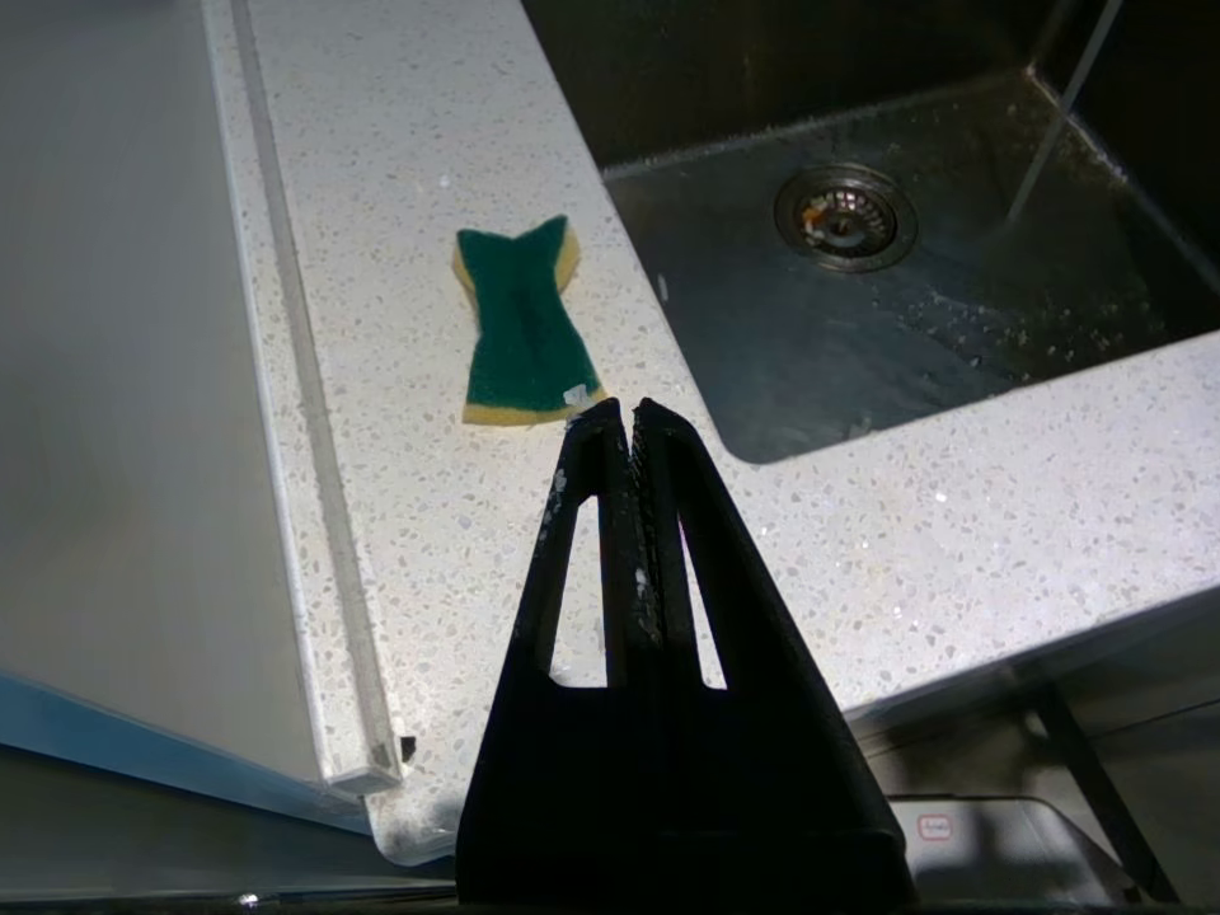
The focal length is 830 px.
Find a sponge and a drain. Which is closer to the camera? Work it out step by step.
Sponge: pixel (531, 383), depth: about 35.6 cm
Drain: pixel (847, 220), depth: about 66.8 cm
Depths: 35.6 < 66.8
Closer to the camera: sponge
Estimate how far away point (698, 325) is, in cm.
61.9
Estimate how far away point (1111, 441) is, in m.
0.347
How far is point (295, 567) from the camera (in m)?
0.292
